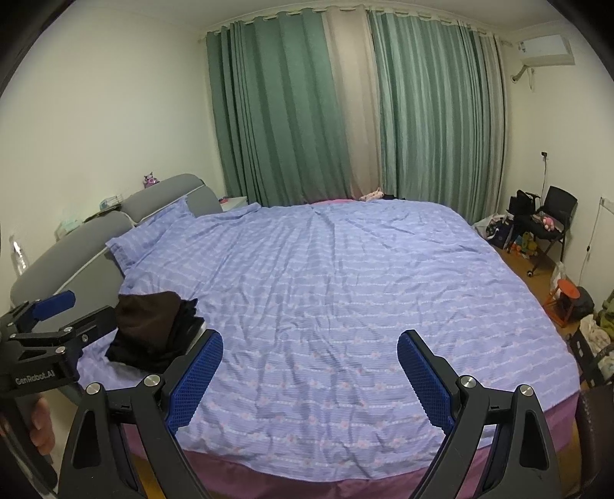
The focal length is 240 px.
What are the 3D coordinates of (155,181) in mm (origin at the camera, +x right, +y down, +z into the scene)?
(-1107, -584, 1362)

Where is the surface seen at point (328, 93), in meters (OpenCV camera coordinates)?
(0.172, -1.552, 1.765)

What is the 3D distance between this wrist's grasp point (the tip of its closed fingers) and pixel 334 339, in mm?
503

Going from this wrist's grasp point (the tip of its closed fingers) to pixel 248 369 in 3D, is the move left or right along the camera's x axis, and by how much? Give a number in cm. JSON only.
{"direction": "left", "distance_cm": 15.7}

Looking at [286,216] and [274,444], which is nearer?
[274,444]

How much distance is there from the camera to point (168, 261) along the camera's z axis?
0.900 m

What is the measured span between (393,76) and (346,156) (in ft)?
3.125

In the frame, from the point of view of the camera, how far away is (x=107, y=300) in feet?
2.560

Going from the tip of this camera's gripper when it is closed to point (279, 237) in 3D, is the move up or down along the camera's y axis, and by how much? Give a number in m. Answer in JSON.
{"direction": "up", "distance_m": 0.168}

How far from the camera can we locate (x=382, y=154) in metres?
1.983

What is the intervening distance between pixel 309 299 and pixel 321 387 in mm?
316

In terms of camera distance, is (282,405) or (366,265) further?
(366,265)

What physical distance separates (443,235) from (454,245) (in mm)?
128

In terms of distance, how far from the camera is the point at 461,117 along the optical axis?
5.190 feet

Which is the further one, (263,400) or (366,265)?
(366,265)

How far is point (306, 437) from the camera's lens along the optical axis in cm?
38.1

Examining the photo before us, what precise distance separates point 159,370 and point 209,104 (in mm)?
2506

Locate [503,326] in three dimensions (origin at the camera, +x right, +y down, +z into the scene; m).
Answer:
(0.585, 0.190, 0.518)

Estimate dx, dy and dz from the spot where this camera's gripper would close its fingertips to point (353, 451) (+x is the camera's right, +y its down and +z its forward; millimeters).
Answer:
(83, 327, 218)

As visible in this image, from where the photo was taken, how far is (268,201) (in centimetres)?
237.4

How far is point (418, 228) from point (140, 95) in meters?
2.123

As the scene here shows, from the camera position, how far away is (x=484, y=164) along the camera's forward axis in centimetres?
175.3

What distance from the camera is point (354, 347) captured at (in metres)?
0.569

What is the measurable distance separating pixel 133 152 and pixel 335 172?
178.8 centimetres

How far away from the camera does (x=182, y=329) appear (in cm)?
57.0

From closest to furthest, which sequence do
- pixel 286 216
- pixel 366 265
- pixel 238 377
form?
pixel 238 377, pixel 366 265, pixel 286 216

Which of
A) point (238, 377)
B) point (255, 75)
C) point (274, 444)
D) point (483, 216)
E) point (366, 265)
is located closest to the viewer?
point (274, 444)
